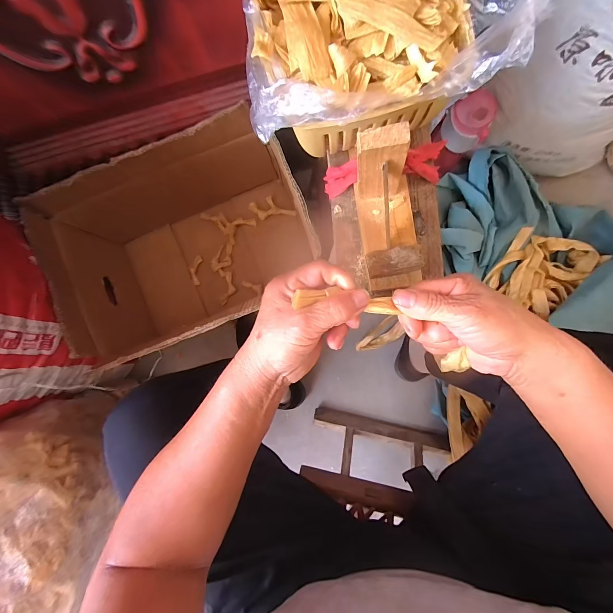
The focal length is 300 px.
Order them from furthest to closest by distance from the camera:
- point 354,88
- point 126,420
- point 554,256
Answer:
point 554,256
point 126,420
point 354,88

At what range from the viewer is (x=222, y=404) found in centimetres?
25.2

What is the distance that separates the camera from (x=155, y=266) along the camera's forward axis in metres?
0.744

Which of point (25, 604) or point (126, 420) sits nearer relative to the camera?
point (126, 420)

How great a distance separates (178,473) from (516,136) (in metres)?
0.728

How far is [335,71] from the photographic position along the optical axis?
264 mm

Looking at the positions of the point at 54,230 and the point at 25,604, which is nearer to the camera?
the point at 25,604

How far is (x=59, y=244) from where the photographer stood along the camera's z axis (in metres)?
0.575

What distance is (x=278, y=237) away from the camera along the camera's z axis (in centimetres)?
70.4

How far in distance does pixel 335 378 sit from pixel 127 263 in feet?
1.875

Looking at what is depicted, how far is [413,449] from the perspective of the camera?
65.4cm

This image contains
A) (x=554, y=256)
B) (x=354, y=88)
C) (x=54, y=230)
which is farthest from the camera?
(x=554, y=256)

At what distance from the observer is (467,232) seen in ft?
1.934

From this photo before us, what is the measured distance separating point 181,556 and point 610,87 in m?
0.731

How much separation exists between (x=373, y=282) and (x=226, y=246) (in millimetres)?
481

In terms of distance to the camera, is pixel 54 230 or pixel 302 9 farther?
pixel 54 230

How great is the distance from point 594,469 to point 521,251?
0.511 m

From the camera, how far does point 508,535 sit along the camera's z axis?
304 mm

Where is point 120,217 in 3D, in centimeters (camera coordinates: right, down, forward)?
(-40.9, -19.6, 67.3)

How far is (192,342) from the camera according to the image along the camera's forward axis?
0.765 meters

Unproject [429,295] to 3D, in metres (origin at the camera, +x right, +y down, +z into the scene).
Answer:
(0.098, -0.009, 0.240)

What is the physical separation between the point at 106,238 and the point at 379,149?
26.93 inches

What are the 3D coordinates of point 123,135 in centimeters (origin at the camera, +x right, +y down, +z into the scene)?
(-35.8, -33.5, 59.5)
